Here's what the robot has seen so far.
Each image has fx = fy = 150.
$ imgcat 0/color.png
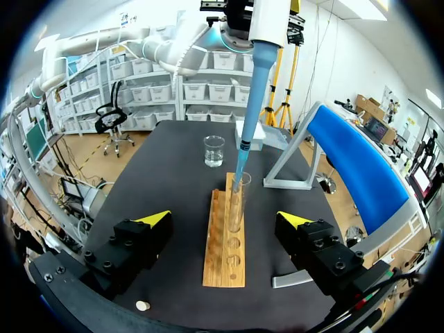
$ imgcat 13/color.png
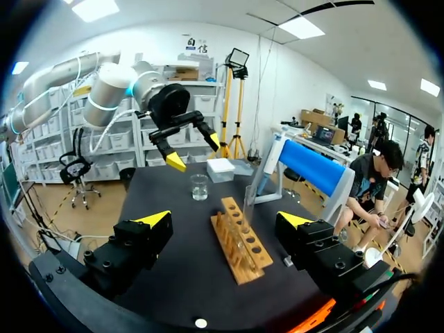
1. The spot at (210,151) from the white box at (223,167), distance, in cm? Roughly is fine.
174 cm
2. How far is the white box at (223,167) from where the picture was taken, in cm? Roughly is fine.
68 cm
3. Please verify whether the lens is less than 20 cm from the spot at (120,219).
no
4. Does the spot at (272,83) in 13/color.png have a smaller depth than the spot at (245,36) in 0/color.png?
no
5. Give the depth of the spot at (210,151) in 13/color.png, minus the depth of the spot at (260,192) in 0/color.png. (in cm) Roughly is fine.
199 cm
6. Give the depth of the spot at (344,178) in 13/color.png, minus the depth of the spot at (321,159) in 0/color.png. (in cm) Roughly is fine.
-172 cm
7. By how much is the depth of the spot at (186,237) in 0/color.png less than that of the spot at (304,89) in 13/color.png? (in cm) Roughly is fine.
255 cm
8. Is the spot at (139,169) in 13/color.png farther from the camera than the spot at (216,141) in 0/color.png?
yes
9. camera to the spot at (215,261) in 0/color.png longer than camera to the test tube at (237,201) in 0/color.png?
yes
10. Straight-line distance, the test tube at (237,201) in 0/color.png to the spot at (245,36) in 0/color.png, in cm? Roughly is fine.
27 cm
